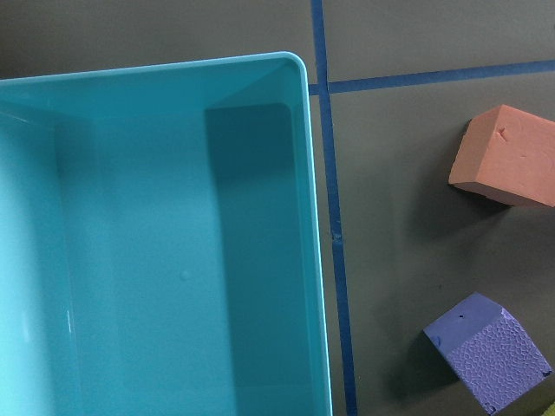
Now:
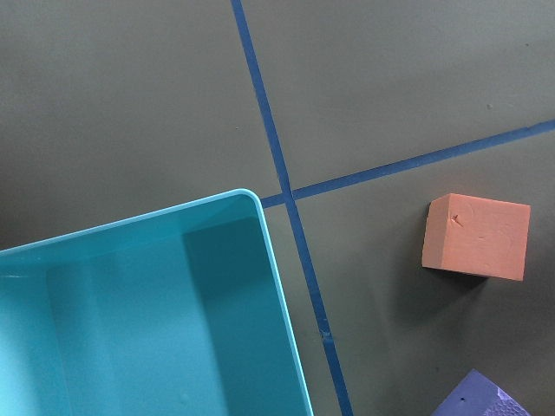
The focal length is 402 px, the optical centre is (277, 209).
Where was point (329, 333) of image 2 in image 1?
[339, 235]
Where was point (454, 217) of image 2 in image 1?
[501, 130]
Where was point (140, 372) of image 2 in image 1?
[143, 244]
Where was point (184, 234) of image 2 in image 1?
[206, 110]
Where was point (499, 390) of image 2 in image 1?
[504, 310]
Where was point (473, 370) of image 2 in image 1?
[476, 293]
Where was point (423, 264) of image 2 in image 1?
[450, 181]
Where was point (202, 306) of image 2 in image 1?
[215, 188]
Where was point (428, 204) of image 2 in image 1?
[468, 120]
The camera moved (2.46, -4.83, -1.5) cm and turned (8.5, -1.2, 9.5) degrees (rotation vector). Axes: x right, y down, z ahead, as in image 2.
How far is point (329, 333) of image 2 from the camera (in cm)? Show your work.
Match in image 1: (339, 235)
Lens distortion: small
Without the rotation = (339, 235) rotated by (-8.5, 1.2, -9.5) degrees = (357, 284)
Parallax in y = 284 − 333 = -49 px
Pixels from centre = 284 − 209 = 75 px
Depth = (focal length × move down − pixels from centre × move ahead) / parallax = (402 × (-4.83) − 75 × (-1.5)) / (-49) = (-1941.66 − (-112.5)) / (-49) = -1829.16 / (-49) = 37.3 cm
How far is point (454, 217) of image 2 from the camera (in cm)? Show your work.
Match in image 1: (501, 130)
Lens distortion: small
Without the rotation = (501, 130) rotated by (-8.5, 1.2, -9.5) degrees = (495, 154)
Parallax in y = 154 − 217 = -63 px
Pixels from centre = 154 − 209 = -55 px
Depth = (focal length × move down − pixels from centre × move ahead) / parallax = (402 × (-4.83) − (-55) × (-1.5)) / (-63) = (-1941.66 − 82.5) / (-63) = -2024.16 / (-63) = 32.1 cm
